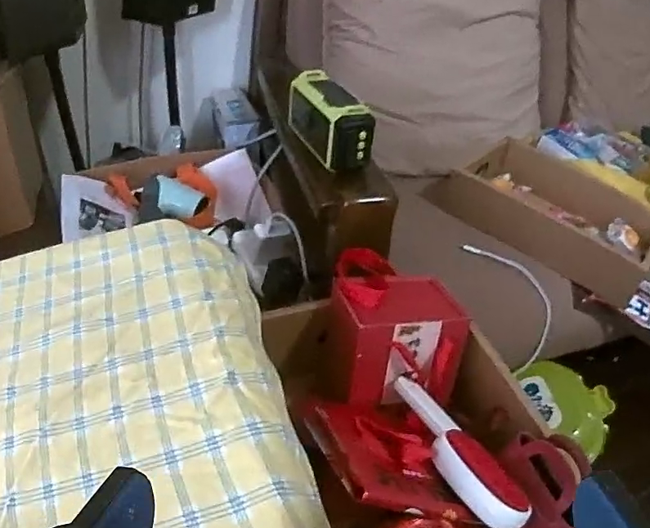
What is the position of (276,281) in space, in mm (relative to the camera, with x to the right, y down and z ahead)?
(-66, 23, 693)

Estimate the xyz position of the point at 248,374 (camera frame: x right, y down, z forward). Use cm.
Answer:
(-5.7, 8.0, 35.9)

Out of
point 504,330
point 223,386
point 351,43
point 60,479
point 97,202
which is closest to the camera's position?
point 60,479

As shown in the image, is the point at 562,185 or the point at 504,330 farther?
the point at 562,185

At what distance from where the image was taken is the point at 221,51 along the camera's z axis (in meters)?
1.136

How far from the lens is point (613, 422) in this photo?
102.3cm

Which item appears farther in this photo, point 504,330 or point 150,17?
point 150,17

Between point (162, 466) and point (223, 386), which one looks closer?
point (162, 466)

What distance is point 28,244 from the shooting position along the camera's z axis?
764mm

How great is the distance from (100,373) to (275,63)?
2.946 feet

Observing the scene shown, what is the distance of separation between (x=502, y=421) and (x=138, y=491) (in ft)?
1.470

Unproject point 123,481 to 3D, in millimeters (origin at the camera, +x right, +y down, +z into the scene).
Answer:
(-43, 44, 93)

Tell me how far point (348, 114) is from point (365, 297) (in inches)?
9.23

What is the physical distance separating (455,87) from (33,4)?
804 millimetres

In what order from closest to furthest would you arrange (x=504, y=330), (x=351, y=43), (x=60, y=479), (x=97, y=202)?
(x=60, y=479) → (x=504, y=330) → (x=97, y=202) → (x=351, y=43)

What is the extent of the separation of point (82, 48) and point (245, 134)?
47.0cm

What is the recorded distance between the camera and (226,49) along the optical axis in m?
1.136

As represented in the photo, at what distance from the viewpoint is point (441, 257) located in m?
0.781

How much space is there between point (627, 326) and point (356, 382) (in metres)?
0.576

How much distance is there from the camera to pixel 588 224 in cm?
89.7

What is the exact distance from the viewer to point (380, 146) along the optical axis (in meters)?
0.943

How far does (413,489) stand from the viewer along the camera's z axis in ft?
1.095

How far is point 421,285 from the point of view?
548 mm
